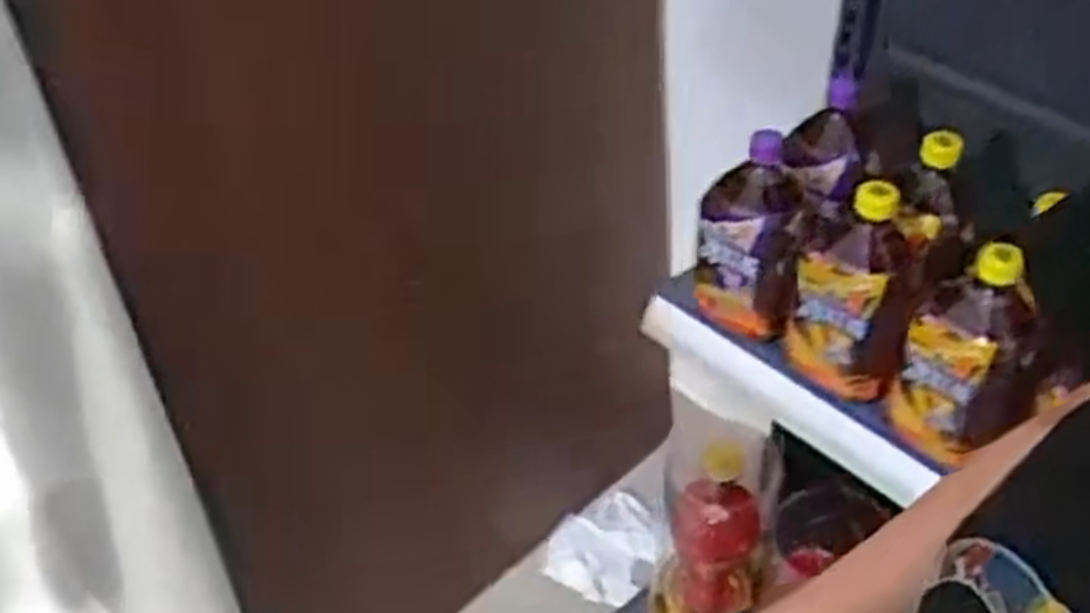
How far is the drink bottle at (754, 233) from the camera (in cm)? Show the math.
Edge pixels: (759, 129), (742, 335)
True size: about 17.8 cm
Size in the image = sqrt((759 - 742)^2 + (335 - 129)^2) = 207 px
Focal length: about 1140 px
Distance from the camera = focal length * true size / size in the image = 1140 * 17.8 / 207 = 98.0 cm
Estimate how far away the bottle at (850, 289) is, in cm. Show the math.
Edge pixels: (882, 178), (836, 396)
True size: about 18.1 cm
Size in the image = sqrt((882 - 836)^2 + (396 - 178)^2) = 223 px
Distance from the camera = focal length * true size / size in the image = 1140 * 18.1 / 223 = 92.5 cm
